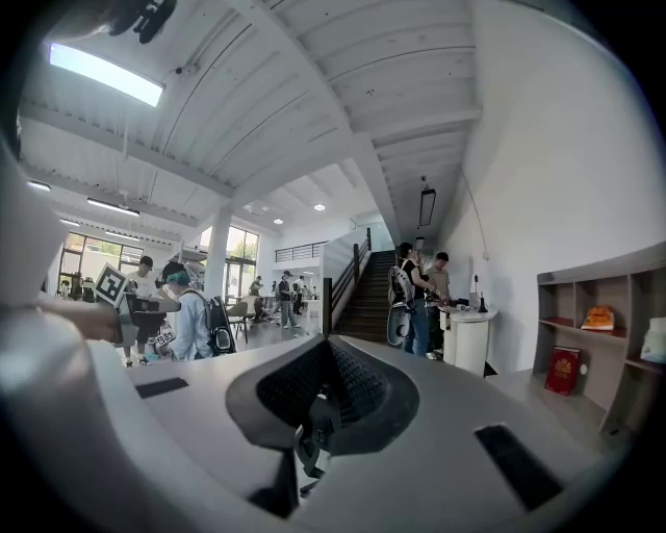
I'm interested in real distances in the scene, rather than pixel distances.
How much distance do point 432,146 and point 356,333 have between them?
11.356ft

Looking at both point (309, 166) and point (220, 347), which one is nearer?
point (220, 347)

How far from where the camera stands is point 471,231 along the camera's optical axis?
1740 millimetres

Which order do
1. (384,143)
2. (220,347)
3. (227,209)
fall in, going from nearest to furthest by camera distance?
1. (220,347)
2. (384,143)
3. (227,209)

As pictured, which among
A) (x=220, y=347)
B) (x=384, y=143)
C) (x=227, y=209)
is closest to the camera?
(x=220, y=347)

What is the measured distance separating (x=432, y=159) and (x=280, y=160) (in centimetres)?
194.9

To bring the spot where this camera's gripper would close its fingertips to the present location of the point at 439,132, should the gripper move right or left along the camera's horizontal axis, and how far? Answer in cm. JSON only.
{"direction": "right", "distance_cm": 122.0}

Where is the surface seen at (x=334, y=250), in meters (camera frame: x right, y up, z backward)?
(0.135, 0.288, -3.991)

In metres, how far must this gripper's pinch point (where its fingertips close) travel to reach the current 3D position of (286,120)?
1.874

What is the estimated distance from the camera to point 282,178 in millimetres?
1803

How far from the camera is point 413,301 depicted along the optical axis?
170.9cm

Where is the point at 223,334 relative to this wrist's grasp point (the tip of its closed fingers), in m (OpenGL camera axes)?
(-0.783, -0.493, -0.876)

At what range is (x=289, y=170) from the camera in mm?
1672

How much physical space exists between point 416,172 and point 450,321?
2.071 meters

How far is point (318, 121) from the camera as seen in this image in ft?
4.102

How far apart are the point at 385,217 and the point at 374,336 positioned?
93.69 inches

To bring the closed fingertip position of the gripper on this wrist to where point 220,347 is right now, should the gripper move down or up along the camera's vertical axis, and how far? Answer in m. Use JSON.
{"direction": "down", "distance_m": 0.579}

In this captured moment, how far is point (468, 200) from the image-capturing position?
1658 millimetres

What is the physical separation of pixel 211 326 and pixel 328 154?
187.1cm

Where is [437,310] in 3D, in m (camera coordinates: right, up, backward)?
(1.601, -0.727, -2.003)

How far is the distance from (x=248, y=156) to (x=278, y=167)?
17.29 inches

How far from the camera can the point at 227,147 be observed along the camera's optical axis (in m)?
1.434

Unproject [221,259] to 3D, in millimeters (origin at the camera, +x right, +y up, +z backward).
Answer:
(-1805, 31, -2332)

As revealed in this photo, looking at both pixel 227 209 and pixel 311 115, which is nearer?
pixel 311 115

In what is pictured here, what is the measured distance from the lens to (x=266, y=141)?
1.443 metres

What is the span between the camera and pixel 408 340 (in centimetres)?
176.8
